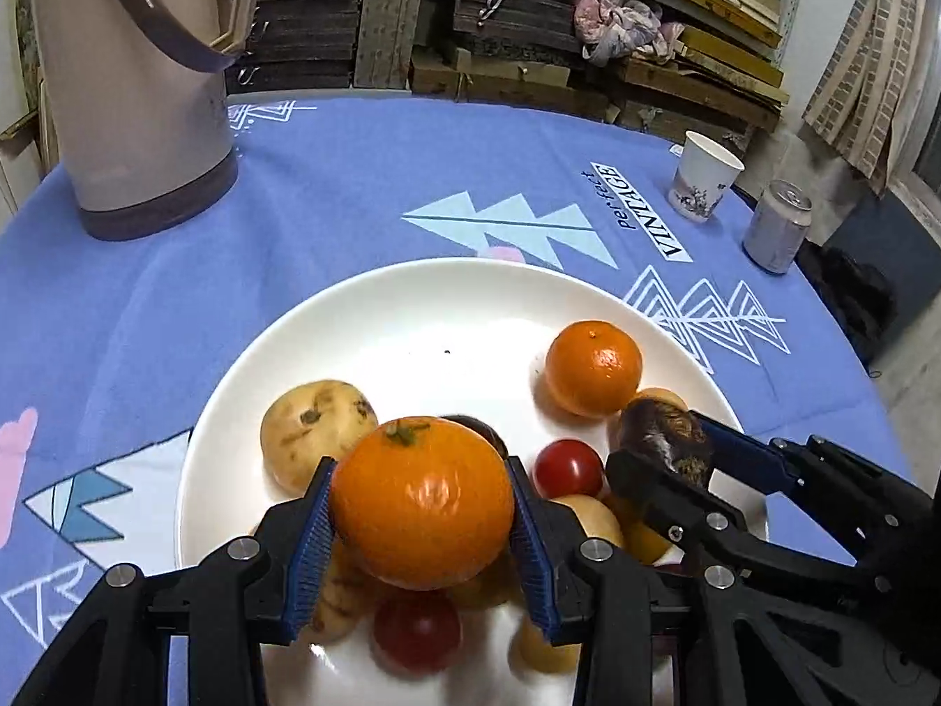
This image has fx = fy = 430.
How broad is the orange mandarin at x=420, y=499? I need it in centimetres. Round it. Format: JSON Answer: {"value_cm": 4}
Of the paper cup at x=702, y=174 and the orange mandarin at x=420, y=499, which lies nearer to the camera? Format: JSON Answer: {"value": "orange mandarin"}
Which is farther from the spot the photo was taken from, the white plate at x=420, y=303 or the spotted yellow fruit at x=315, y=432? Format: JSON Answer: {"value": "white plate"}
How far away from the viewer does the blue tablecloth at x=315, y=199 sit? I need it in centimetres. Round it. Format: JSON Answer: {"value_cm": 32}
the depth at the tall beige thermos at x=134, y=59? I need it in centimetres. Round it. Format: JSON Answer: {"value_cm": 18}
